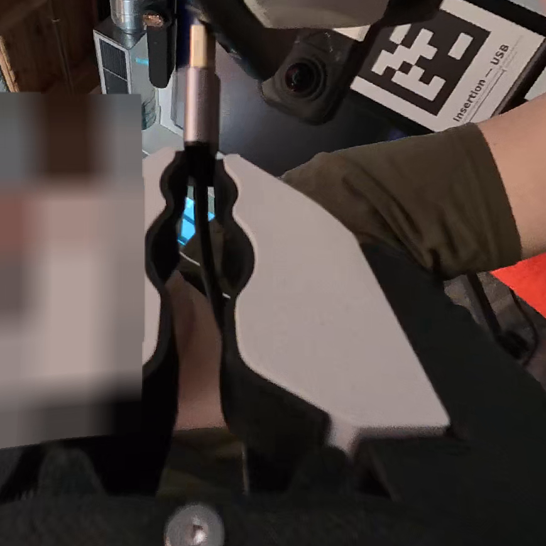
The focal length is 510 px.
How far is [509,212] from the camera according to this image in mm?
375

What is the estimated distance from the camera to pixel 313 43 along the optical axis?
250 mm

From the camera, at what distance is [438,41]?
81.6 centimetres

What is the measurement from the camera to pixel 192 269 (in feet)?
1.407

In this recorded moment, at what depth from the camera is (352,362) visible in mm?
78

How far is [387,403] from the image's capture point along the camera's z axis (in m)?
0.074

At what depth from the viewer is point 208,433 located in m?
0.382

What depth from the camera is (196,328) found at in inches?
15.38
